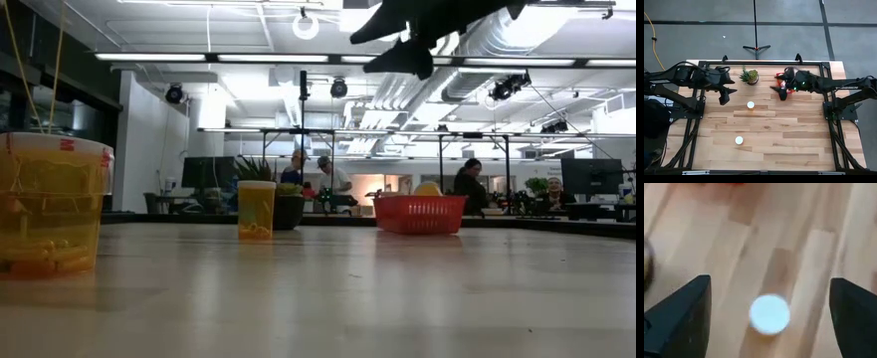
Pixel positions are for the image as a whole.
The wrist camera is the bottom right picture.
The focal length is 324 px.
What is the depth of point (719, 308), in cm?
43.1
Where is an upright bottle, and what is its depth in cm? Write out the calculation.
Location: (769, 312)
Opposite edges: (769, 293), (769, 335)
Apparent size = 335 - 293 = 42 px
True size ≈ 4.7 cm
Distance = focal length * true size / apparent size = 324 * 4.7 / 42 = 36.3 cm
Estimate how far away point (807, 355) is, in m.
0.41
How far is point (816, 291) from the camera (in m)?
0.44
